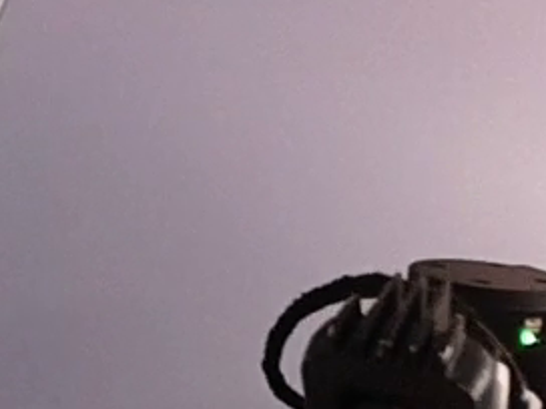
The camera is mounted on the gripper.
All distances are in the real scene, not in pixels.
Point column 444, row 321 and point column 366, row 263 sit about 0.48 meters from each other.
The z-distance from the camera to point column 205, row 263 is 0.61 meters.
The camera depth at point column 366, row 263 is 0.60 meters.
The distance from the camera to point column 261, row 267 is 0.61 meters.
